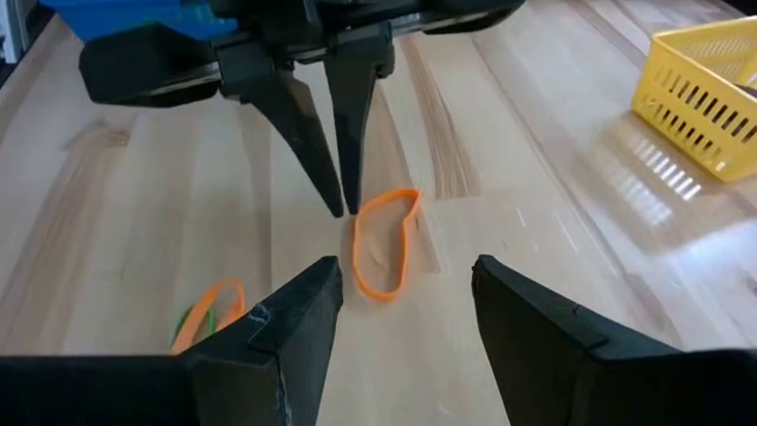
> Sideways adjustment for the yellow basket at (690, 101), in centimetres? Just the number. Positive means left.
-20.2
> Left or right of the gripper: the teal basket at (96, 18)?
left
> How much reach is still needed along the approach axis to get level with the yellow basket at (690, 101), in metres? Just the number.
0.174
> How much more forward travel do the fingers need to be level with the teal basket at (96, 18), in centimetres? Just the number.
18.9
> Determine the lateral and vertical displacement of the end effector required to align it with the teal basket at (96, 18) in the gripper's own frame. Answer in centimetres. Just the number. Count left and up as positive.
20.0, 8.7
